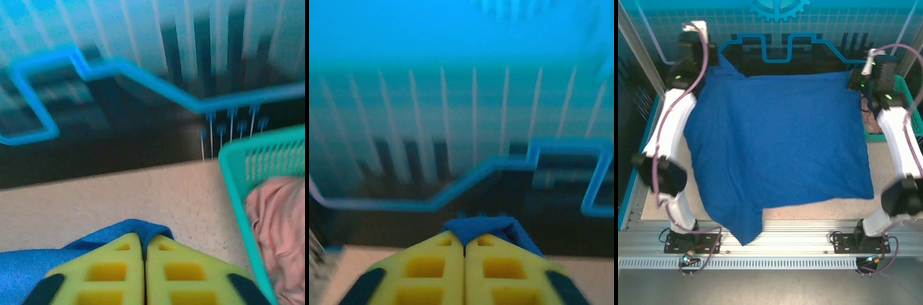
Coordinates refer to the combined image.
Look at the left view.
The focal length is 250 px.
Query: side-to-side offset of the teal basket at (236, 171) from fingertips
A rough figure will do. Tell me briefly.
Result: About 16cm to the right.
Query: fingers to the pink garment at (299, 222) how far
A rough figure will do. Tell me briefly.
Result: The pink garment at (299, 222) is 35cm away.
Query: Let me know the depth of the teal basket at (236, 171). A rough figure will do. Tell me briefly.
Result: It's about 42cm away.
